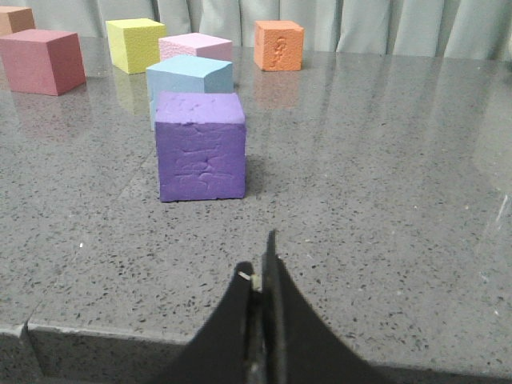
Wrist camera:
[request] Could you check if the orange cube located at [278, 38] is to the left or right of the blue block located at [184, 74] in this image?
A: right B: left
[reply] A
[request] If a person carried the purple cube located at [200, 127] to the orange cube located at [278, 38], would they be moving it farther from the camera or closer to the camera?
A: farther B: closer
[reply] A
[request] If someone slid the purple cube located at [200, 127] over to the orange cube located at [278, 38], would it travel up or down in the frame?
A: down B: up
[reply] B
[request] Looking at the picture, would you say the purple cube located at [200, 127] is left or right of the orange cube located at [278, 38]?
A: right B: left
[reply] B
[request] Does the purple cube located at [200, 127] come in wider than 0.04 meters?
A: No B: Yes
[reply] B
